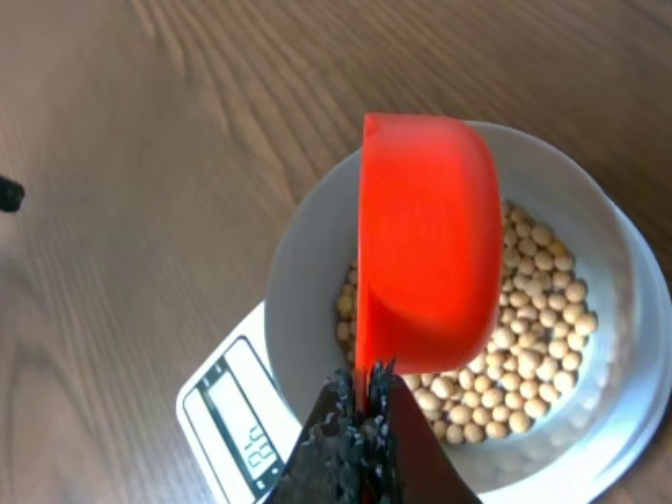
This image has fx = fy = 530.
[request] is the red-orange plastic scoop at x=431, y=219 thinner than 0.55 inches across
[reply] nope
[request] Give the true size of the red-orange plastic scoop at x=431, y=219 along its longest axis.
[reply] 2 inches
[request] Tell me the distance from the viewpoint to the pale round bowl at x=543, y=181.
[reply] 7 inches
